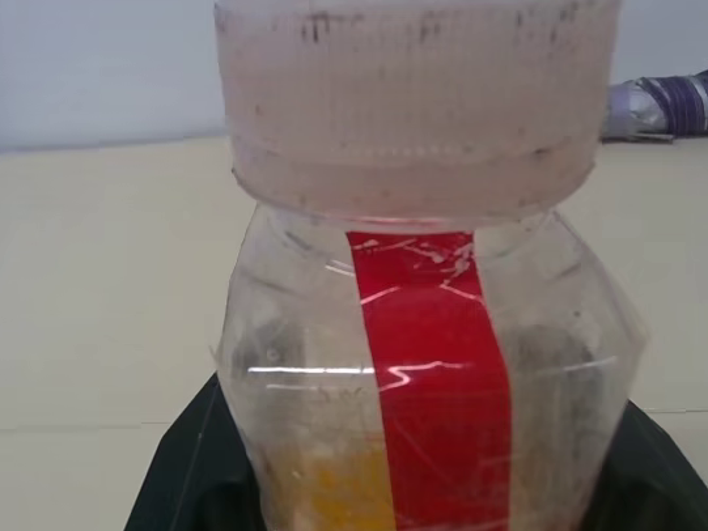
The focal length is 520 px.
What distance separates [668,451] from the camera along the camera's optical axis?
0.223 ft

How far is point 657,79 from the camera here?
422 mm

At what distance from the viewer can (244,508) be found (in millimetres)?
61

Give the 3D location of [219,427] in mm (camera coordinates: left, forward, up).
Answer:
(18, 68, -22)

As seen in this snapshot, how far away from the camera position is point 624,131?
41.7cm

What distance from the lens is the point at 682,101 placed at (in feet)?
1.344

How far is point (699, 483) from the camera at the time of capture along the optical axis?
64 mm

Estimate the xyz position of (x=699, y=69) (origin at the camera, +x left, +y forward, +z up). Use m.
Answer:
(-0.333, 0.499, 0.189)

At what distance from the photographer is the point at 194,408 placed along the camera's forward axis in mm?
73

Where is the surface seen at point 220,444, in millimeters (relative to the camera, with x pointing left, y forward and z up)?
(17, 65, -23)

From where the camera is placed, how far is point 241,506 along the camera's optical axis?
0.200ft

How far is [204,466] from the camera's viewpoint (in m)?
0.062
